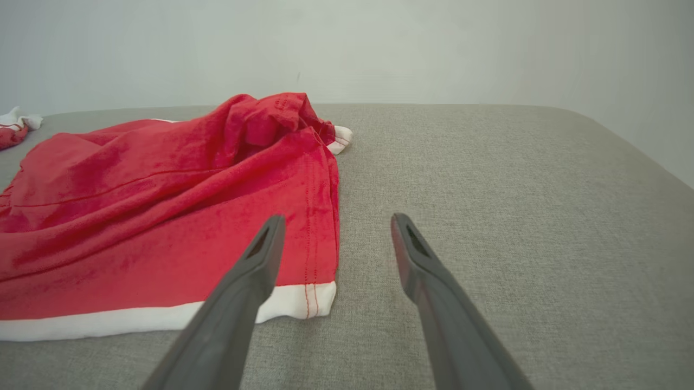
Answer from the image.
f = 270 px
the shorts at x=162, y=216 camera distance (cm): 18
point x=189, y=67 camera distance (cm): 57
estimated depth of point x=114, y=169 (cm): 18
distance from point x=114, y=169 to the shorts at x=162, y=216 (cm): 5
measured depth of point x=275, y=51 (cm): 53
